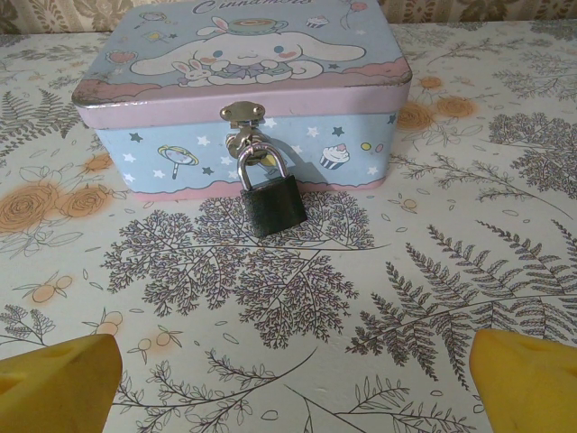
Point (x=320, y=287): more than 9.2 cm from the lens or not? Format: JSON
Answer:
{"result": true}
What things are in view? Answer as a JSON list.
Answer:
["tin box", "padlock", "metal hasp", "patterned tablecloth", "gripper fingers"]
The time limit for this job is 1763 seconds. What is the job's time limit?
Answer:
The time limit is 1763 seconds.
Do you think point (x=419, y=152) or the pale blue tin at (x=162, y=136) is closer to the camera? Format: JSON
Answer:
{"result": "pale blue tin at (x=162, y=136)"}
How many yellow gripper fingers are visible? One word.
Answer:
Two
Depth reading at the padlock at (x=273, y=206)? (Unit: cm) Format: JSON
Answer:
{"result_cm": 20.0}
Work out how far the pale blue tin at (x=162, y=136) is from the padlock at (x=273, y=206). (Unit: cm) Format: JSON
Answer:
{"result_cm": 7.1}
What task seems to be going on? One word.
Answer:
Unlocking
